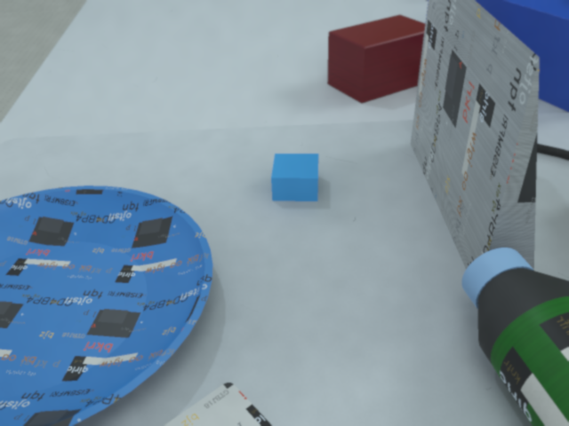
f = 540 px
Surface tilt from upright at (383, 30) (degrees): 90
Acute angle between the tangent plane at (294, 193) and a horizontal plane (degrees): 90
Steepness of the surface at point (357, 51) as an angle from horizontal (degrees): 90
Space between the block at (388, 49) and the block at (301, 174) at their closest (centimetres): 12.0
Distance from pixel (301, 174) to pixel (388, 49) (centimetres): 16.9
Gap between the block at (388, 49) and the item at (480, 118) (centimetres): 7.6
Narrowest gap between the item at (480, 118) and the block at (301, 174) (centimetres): 7.1
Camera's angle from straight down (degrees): 53
